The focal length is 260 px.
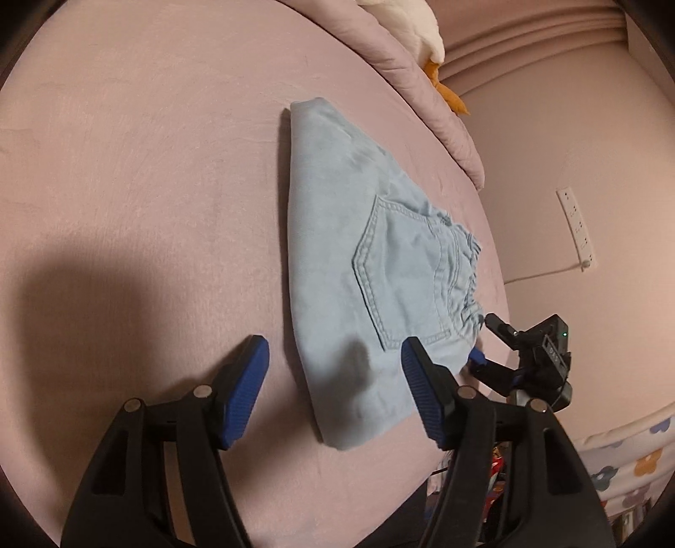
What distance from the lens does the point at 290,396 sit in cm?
11.5

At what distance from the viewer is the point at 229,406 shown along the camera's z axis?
67mm

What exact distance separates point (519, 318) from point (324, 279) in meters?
1.17

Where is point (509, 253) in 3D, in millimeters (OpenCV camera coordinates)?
(791, -105, 1008)

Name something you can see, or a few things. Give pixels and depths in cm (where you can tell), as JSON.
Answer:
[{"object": "rolled duvet", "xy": [422, 76], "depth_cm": 47.4}, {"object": "white plush goose", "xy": [417, 25]}, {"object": "wall socket strip", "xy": [576, 227]}, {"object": "pink bed", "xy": [126, 168]}]

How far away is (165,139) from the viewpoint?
94mm

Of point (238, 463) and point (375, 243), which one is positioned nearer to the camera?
point (238, 463)

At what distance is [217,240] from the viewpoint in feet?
0.35

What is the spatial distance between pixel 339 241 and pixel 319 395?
3.30 inches

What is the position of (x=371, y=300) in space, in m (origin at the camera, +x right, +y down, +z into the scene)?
(0.019, 0.014, 0.152)

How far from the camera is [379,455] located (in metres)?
0.15

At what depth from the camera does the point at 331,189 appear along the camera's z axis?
0.15m

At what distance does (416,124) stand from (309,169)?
0.47 m

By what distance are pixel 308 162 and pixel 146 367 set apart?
0.13 meters

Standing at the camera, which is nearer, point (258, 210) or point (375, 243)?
point (258, 210)

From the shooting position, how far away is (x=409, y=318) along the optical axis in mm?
175

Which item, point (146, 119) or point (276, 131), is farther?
point (276, 131)

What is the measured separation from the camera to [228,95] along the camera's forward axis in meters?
0.13
